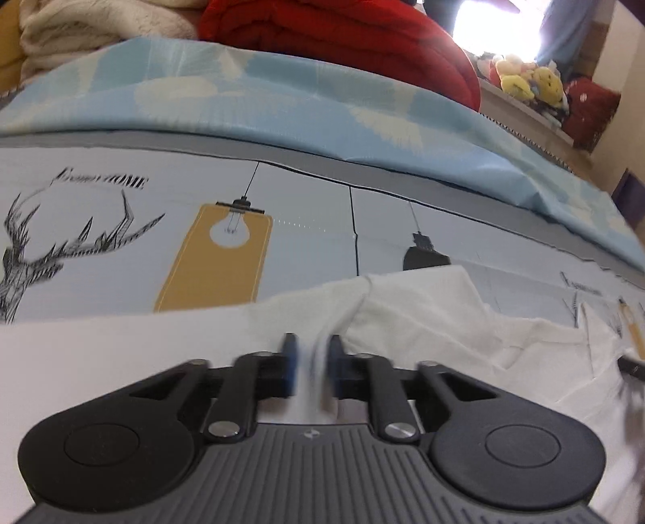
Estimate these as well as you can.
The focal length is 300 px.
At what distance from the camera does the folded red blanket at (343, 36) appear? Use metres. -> 0.395 meters.
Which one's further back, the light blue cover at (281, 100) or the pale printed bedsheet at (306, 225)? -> The light blue cover.
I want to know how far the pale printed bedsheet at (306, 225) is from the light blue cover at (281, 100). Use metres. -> 0.236 meters.
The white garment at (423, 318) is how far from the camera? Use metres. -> 0.166 meters.
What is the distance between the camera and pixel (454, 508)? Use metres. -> 0.036 meters.
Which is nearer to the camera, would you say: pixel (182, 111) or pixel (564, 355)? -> Pixel (564, 355).
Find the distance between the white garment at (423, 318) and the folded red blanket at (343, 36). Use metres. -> 0.480 meters.
